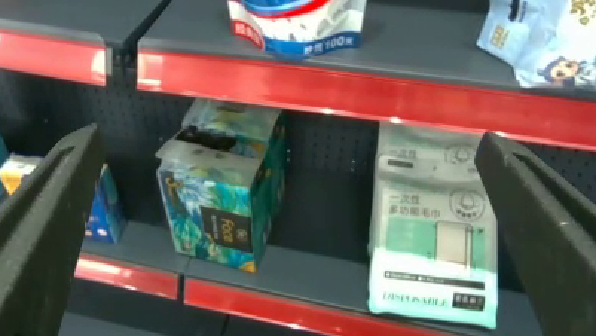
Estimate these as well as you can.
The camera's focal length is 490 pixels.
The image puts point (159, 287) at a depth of 70 centimeters.
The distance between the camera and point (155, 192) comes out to 80 centimeters.
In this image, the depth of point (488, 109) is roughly 43 centimeters.
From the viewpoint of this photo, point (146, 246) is 72 centimeters away.
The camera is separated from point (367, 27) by 50 centimeters.
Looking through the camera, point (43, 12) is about 47 centimeters away.
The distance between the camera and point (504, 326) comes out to 70 centimeters.
